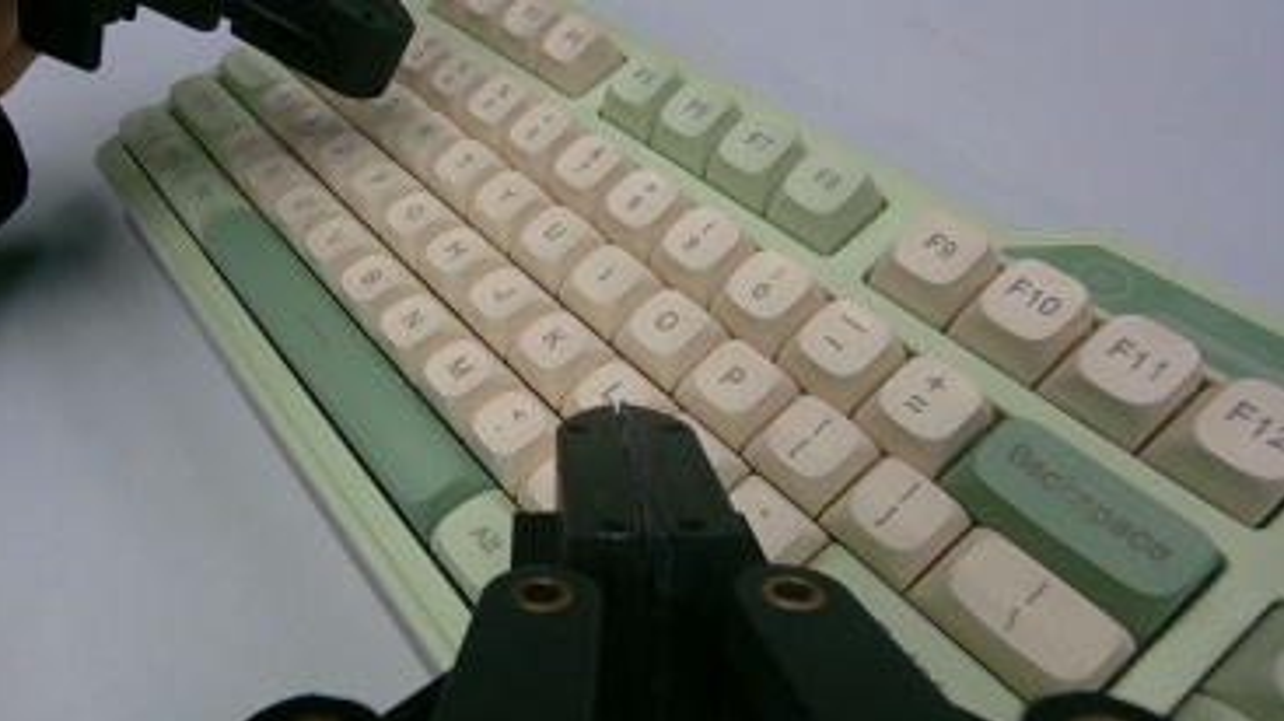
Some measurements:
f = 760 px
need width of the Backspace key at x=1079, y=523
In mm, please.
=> ~18 millimetres
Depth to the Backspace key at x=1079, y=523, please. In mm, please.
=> ~118 millimetres
